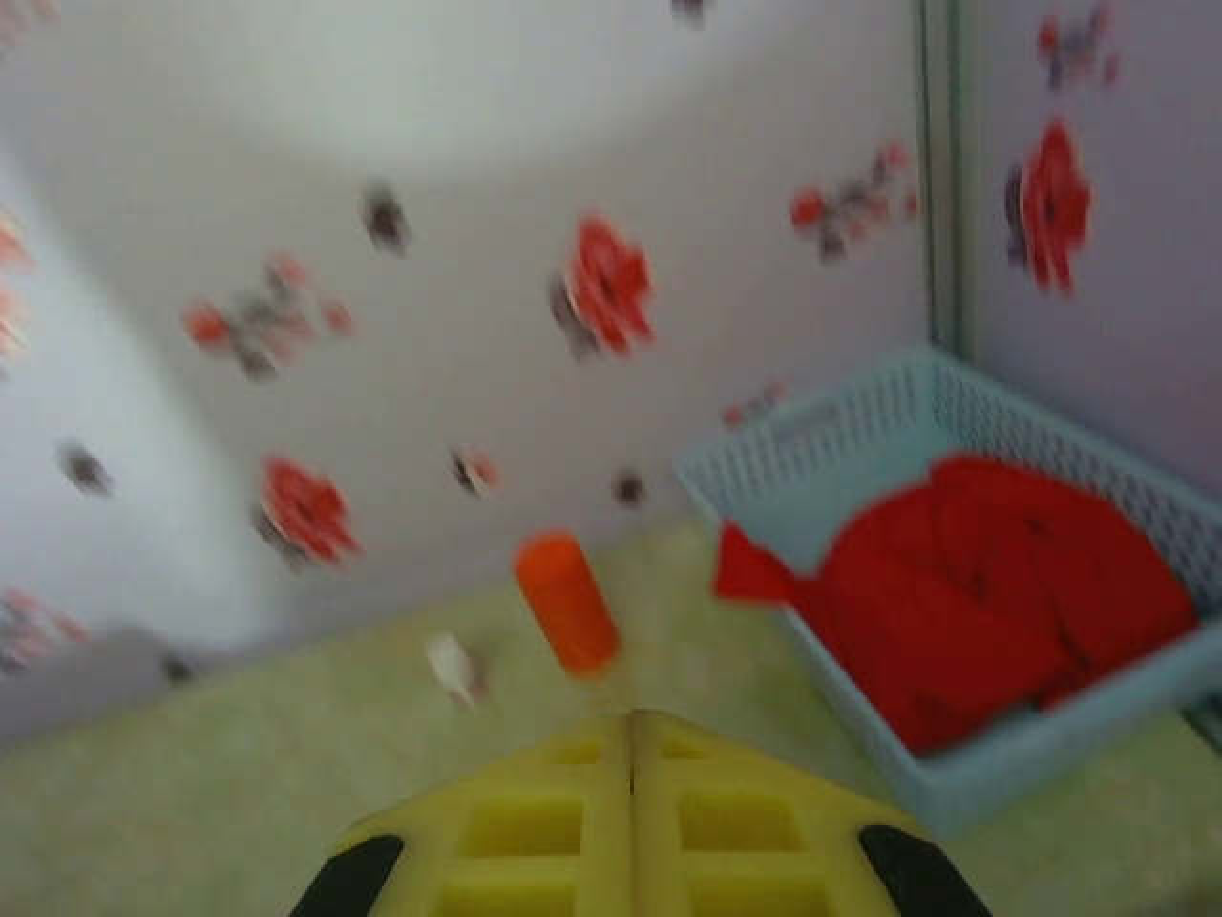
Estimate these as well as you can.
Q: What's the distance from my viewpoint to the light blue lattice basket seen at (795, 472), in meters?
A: 0.662 m from the camera.
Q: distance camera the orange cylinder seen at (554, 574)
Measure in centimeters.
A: That's 51.8 cm.
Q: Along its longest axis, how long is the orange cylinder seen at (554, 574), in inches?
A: around 4.6 in
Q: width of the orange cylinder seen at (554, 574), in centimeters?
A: About 5.0 cm.
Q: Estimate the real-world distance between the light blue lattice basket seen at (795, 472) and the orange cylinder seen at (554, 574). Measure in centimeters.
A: Just about 25.7 cm.
